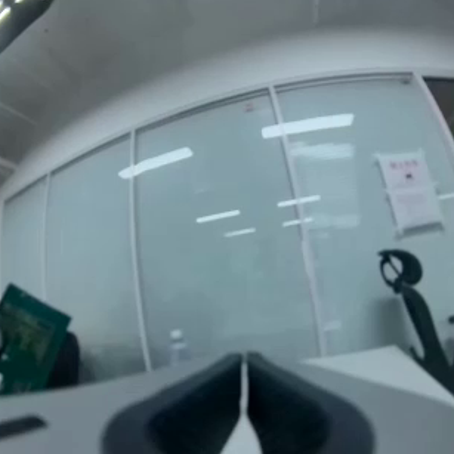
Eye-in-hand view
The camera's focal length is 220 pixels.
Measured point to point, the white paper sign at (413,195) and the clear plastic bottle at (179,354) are 1.412 meters apart.
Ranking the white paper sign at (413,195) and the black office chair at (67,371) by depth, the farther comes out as the white paper sign.
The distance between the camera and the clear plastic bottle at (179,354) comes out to 0.685 meters.
